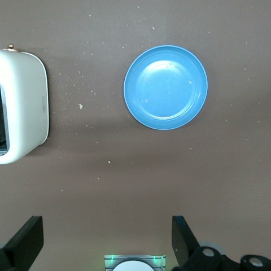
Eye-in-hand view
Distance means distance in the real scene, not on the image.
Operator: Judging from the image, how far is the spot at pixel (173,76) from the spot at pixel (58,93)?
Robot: Best guess: 288mm.
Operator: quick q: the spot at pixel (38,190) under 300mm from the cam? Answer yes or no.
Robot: No.
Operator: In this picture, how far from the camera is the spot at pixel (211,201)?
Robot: It's 640mm away.
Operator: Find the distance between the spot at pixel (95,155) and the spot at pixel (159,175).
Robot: Roughly 186mm.
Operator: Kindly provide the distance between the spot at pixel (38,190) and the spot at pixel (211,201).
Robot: That's roughly 503mm.
